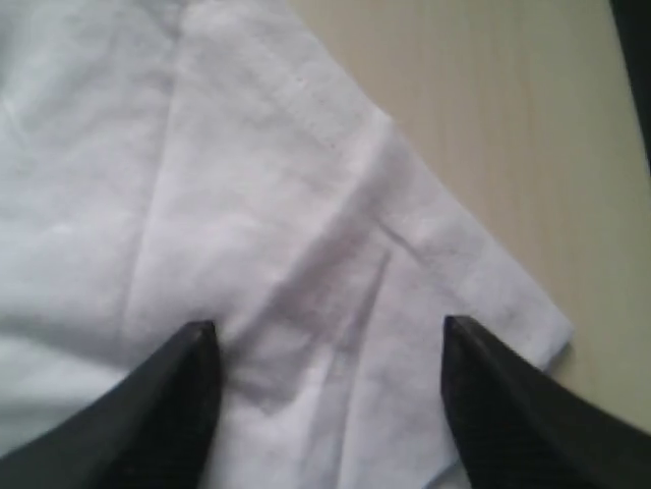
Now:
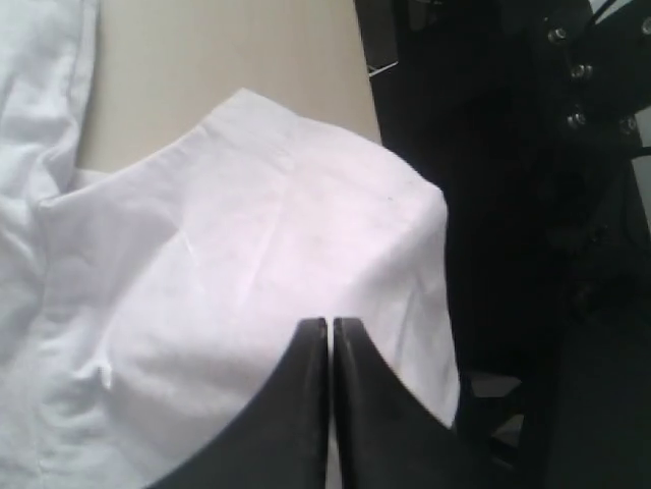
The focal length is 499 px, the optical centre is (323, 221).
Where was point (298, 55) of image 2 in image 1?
out of view
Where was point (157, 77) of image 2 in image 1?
out of view
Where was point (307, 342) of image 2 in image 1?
on the gripper
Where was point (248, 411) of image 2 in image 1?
on the gripper
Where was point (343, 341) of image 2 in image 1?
on the gripper
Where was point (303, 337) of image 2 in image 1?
on the gripper
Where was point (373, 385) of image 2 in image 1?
on the gripper
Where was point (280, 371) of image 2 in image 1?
on the gripper
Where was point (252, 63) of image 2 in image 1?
out of view
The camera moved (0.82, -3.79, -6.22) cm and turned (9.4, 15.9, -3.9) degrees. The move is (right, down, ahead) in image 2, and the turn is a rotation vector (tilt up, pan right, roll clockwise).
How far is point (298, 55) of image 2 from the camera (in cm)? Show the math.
Same point in image 1: out of view, so can't triangulate
Depth by eye ≈ 26.1 cm
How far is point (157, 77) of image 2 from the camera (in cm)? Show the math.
Same point in image 1: out of view, so can't triangulate
Depth by eye ≈ 22.8 cm
